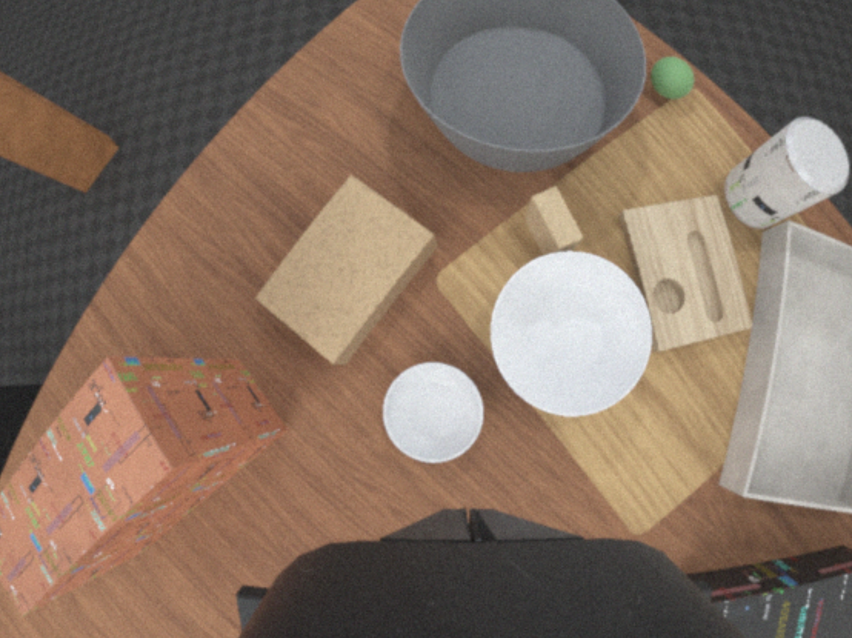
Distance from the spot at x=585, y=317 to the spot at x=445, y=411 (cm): 14 centimeters
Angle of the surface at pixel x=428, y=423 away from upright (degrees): 90°
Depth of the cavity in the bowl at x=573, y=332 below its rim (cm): 5 centimeters
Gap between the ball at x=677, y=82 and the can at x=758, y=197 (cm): 8 centimeters
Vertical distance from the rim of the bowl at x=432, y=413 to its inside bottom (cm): 2 centimeters
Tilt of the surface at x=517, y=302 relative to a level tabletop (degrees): 57°
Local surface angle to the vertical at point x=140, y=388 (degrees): 0°
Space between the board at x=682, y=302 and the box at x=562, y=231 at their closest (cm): 5 centimeters
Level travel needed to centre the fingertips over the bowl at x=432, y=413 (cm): 4 centimeters
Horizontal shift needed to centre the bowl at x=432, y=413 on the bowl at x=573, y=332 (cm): 13 centimeters
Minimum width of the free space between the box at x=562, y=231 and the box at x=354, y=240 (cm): 8 centimeters
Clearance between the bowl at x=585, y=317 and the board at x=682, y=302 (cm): 3 centimeters
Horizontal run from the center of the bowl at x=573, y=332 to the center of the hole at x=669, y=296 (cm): 10 centimeters
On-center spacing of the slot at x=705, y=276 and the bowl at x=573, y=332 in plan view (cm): 14 centimeters
